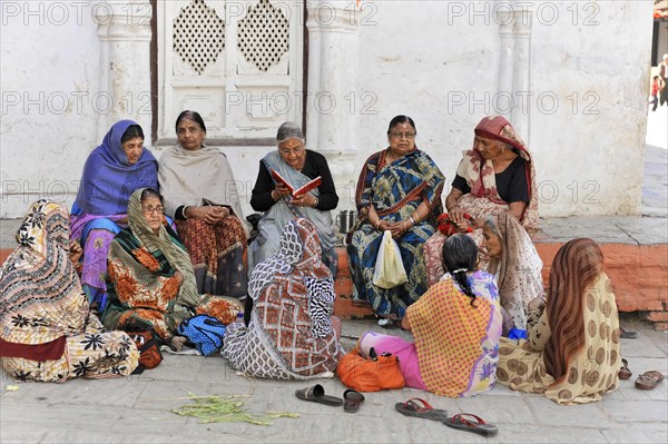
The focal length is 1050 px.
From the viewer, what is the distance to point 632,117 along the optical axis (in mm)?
8484

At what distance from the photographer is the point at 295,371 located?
569 centimetres

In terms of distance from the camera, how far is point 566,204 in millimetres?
8539

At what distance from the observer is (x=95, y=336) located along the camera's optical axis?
5727 mm

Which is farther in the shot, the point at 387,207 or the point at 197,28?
the point at 197,28

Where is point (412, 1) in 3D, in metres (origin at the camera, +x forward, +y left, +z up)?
(8.26, -0.62, 1.74)

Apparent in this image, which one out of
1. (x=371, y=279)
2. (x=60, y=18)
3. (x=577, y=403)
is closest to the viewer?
(x=577, y=403)

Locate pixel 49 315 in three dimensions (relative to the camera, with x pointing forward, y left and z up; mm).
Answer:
(5652, 1533, -504)

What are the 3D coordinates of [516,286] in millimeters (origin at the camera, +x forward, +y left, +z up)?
(6234, -1082, -384)

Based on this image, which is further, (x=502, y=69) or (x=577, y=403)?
(x=502, y=69)

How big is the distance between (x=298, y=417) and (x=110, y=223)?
2124 millimetres

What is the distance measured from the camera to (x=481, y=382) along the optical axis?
555cm

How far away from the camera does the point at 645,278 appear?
7289 mm

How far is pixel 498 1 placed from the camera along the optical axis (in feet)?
27.1

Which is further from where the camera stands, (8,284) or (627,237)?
(627,237)

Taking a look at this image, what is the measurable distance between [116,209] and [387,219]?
5.86 feet

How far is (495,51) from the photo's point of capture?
836 cm

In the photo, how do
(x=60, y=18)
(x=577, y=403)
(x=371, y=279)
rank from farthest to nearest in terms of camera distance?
(x=60, y=18), (x=371, y=279), (x=577, y=403)

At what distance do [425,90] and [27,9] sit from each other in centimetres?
318

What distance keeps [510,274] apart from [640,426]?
52.1 inches

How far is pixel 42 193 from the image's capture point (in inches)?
328

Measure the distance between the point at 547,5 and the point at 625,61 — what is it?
2.61ft

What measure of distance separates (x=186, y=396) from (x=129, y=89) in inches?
131
